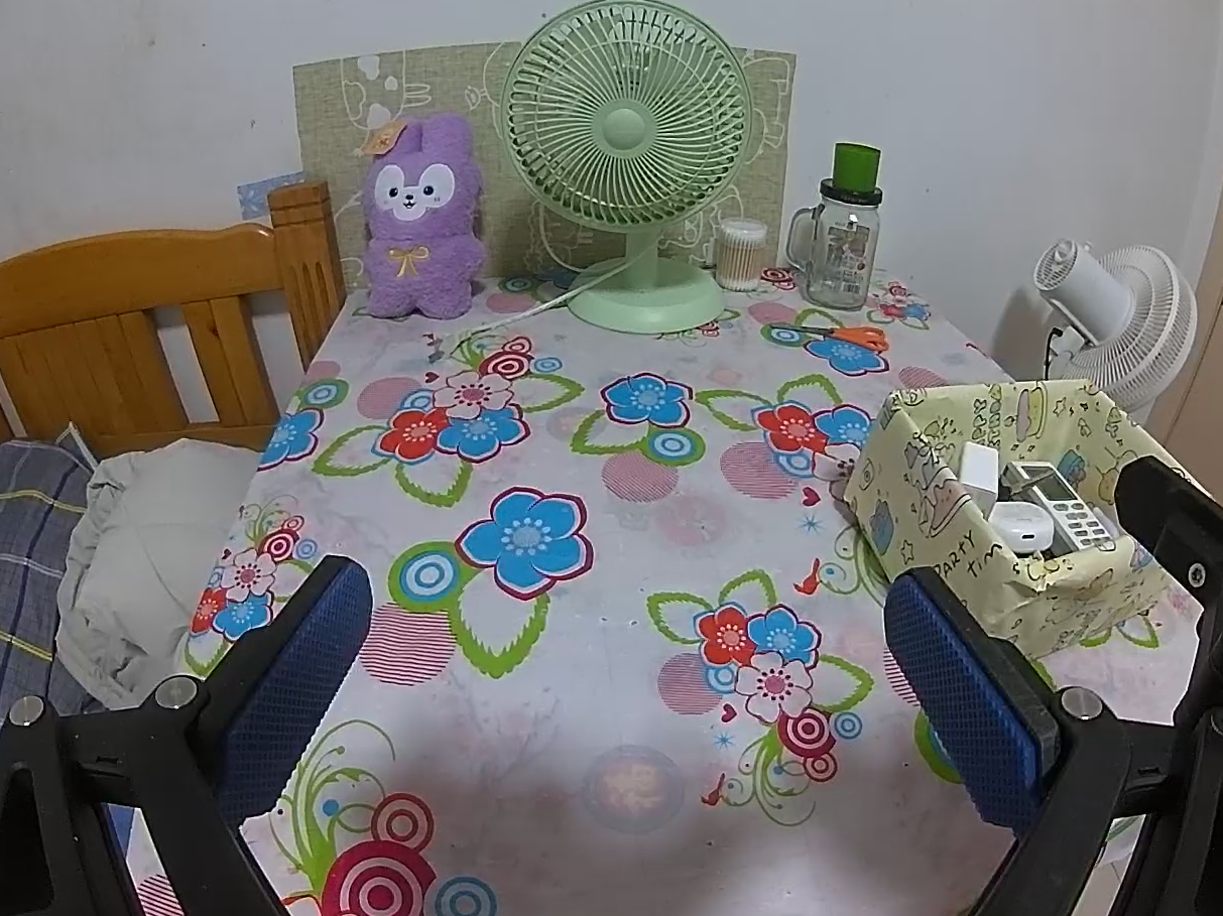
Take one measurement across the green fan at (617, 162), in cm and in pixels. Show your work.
True size ≈ 19.9 cm
Edge pixels: (508, 146), (730, 179)
Apparent size = √((730 - 508)² + (179 - 146)²) = 224 px
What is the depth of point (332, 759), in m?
0.238
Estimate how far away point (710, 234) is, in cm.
76.2
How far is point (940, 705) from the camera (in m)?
0.084
